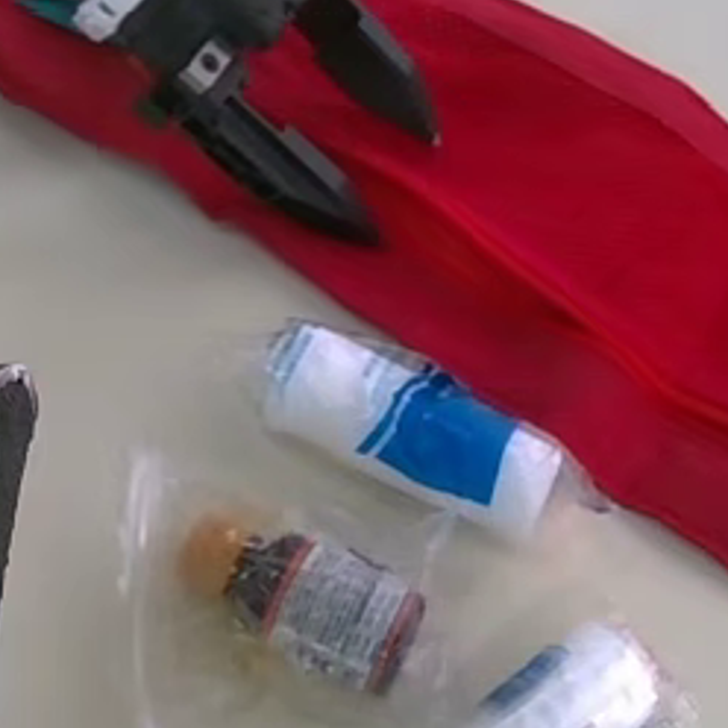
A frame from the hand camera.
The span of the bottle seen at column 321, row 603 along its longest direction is 62mm.
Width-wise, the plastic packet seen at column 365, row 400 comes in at 34mm.
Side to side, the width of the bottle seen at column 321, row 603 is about 29mm.
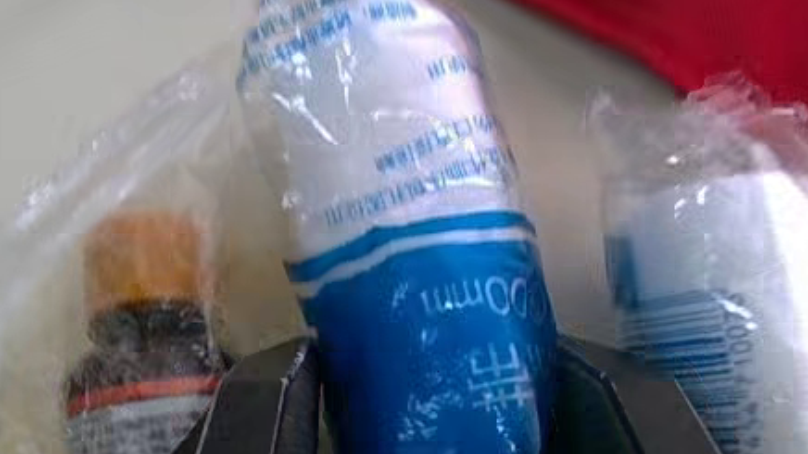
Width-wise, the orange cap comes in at 17mm.
